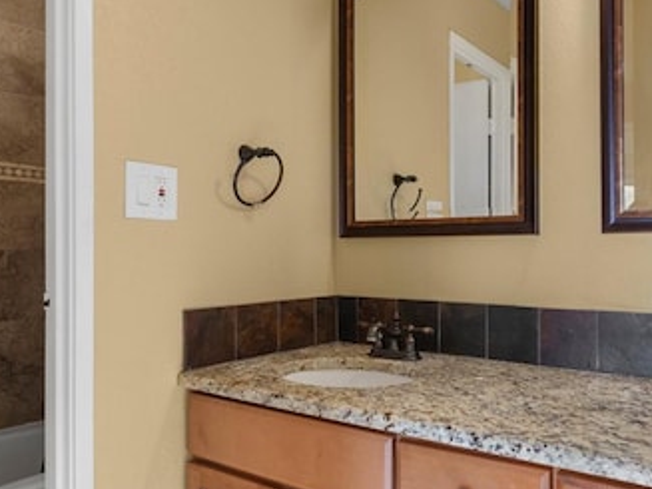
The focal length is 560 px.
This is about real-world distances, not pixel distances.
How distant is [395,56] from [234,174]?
66 centimetres

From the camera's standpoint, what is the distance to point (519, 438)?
2.91 feet

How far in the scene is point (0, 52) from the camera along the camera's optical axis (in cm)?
289

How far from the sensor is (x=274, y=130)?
71.1 inches

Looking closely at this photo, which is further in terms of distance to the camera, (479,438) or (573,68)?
(573,68)

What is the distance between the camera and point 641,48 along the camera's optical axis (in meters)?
1.31

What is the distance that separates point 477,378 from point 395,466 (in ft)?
1.25

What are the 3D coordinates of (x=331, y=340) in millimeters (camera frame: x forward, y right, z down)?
(1950, 33, 328)

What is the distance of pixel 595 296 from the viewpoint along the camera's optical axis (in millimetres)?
1380

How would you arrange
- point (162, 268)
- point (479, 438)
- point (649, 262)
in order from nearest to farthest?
point (479, 438), point (649, 262), point (162, 268)

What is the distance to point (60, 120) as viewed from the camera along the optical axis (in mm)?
1384

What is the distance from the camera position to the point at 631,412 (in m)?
0.99

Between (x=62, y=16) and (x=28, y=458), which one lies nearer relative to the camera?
(x=62, y=16)

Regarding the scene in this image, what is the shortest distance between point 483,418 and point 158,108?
109cm

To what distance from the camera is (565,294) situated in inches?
56.7

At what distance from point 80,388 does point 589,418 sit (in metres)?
1.08

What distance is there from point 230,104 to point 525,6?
874 millimetres

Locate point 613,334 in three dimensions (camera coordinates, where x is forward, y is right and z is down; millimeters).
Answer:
(1325, 731, 229)

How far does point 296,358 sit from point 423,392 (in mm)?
534

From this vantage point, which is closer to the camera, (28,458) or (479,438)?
(479,438)

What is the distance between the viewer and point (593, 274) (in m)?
1.39

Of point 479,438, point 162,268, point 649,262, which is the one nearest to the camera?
point 479,438

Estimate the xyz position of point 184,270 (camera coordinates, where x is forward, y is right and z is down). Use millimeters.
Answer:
(1565, -351, 70)
